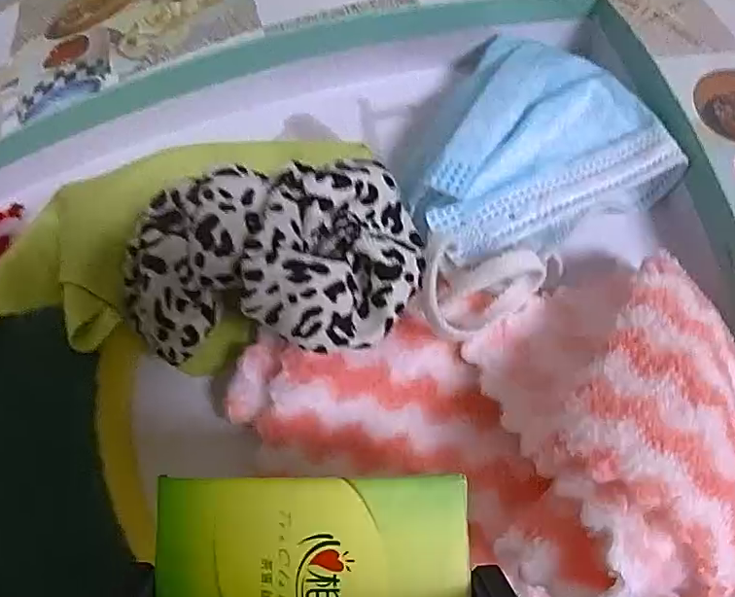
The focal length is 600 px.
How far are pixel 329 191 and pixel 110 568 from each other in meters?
0.11

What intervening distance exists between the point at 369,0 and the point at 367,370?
168mm

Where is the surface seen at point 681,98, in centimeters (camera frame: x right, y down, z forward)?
(12.2, -8.3, 20.2)

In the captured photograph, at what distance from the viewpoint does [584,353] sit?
13.9cm

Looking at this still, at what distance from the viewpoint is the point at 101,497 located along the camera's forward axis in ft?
0.45

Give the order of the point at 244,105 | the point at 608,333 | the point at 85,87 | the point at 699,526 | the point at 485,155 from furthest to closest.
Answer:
the point at 85,87
the point at 244,105
the point at 485,155
the point at 608,333
the point at 699,526

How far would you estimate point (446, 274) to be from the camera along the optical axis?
15.6cm

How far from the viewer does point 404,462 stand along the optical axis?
0.15 meters

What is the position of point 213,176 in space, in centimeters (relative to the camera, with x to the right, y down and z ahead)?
(-3.9, -3.3, 15.1)

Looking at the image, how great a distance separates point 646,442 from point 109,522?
129 mm

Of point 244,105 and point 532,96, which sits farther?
point 244,105

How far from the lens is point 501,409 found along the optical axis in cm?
15.0

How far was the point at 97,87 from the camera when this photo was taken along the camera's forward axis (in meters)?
0.24

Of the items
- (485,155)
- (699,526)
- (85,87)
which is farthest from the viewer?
(85,87)

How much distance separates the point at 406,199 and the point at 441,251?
0.02m

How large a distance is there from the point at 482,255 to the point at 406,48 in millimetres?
94

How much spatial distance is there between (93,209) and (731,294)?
195mm

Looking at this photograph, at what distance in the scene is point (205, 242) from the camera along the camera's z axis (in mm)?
140

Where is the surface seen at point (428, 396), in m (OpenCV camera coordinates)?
(0.016, 0.025, 0.155)

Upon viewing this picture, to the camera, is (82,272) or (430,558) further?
(82,272)

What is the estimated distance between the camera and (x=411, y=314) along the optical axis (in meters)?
0.16

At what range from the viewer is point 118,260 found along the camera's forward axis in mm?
168

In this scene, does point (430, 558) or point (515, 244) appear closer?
point (430, 558)
